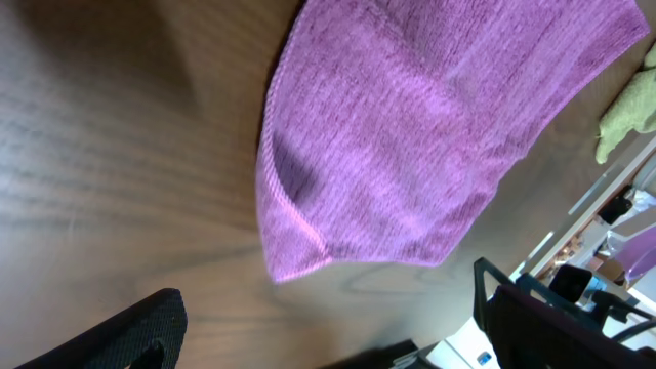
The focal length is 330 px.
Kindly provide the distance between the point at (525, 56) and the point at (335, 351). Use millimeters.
367
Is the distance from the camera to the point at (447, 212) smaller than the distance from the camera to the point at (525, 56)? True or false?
false
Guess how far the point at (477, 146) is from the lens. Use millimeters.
283
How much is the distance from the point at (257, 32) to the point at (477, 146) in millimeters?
220
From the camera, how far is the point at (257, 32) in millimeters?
127
